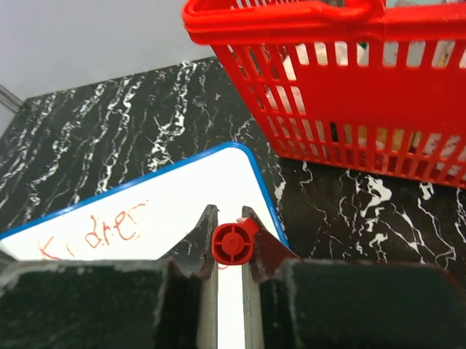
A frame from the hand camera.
3 cm of clearance, enough for the red marker? Yes or no? yes
